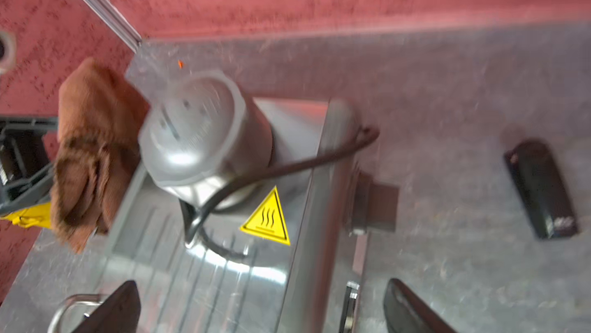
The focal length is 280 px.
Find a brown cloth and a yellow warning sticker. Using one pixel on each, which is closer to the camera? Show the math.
Brown cloth: at (104, 109), depth ≈ 20.1 cm
Yellow warning sticker: at (266, 224), depth ≈ 16.5 cm
Comparison: 16.5 < 20.1
Answer: yellow warning sticker
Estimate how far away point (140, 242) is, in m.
0.19
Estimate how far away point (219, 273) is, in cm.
16.4
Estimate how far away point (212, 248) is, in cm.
17.2
